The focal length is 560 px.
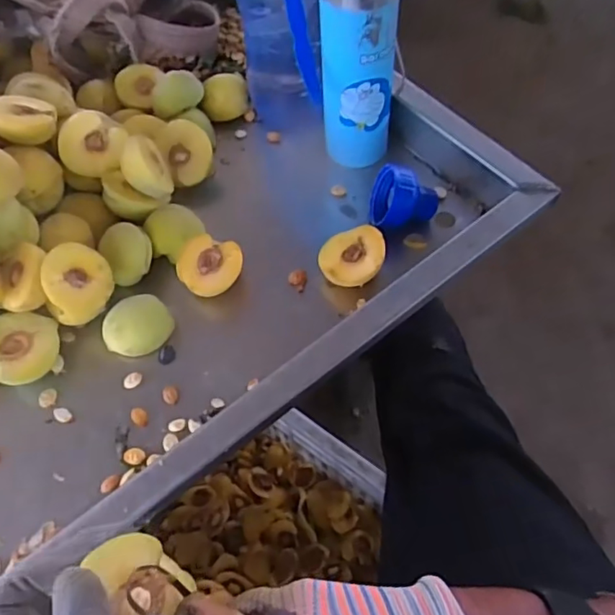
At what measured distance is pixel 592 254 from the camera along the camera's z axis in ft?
3.67

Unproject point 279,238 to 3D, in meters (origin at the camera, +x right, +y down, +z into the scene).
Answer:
(-0.029, -0.069, 0.565)

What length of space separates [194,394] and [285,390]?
0.10m

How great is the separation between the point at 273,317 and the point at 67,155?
0.25 metres

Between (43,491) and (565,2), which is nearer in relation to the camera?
(43,491)

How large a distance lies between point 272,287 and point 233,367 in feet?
0.28

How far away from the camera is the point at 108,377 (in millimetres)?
493

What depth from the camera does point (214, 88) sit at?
629 millimetres

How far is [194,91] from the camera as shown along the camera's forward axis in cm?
62.2

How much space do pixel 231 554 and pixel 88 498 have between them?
0.22 metres

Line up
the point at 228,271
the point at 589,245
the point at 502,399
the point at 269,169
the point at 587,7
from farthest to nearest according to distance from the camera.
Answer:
the point at 587,7, the point at 589,245, the point at 502,399, the point at 269,169, the point at 228,271

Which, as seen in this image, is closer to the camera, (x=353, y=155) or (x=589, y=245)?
(x=353, y=155)

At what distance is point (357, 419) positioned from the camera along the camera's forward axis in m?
0.90

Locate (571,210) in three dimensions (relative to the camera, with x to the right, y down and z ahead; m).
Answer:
(0.559, -0.205, 1.189)

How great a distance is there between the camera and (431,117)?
56.6cm

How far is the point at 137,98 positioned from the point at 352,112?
0.886 ft

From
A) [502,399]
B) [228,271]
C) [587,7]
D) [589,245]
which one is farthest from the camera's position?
[587,7]

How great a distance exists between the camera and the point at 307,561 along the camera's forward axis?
58.9 centimetres

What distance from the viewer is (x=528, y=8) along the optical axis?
1.38 m

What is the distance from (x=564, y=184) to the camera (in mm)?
1176

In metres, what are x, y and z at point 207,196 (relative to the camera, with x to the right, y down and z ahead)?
(-0.112, -0.124, 0.630)

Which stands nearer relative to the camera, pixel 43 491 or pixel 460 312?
pixel 43 491

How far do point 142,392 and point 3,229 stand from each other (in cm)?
19.1
